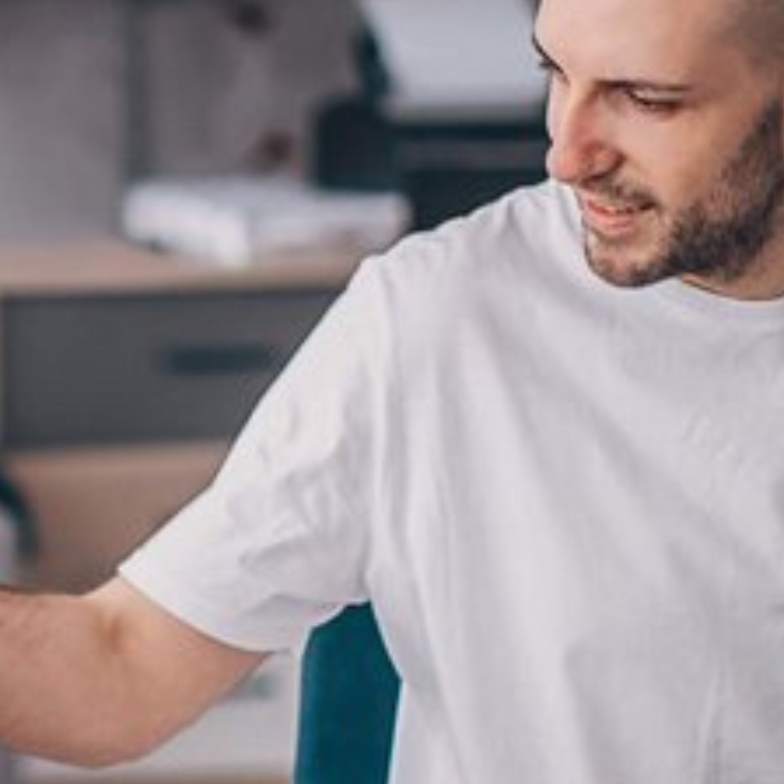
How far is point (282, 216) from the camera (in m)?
4.547
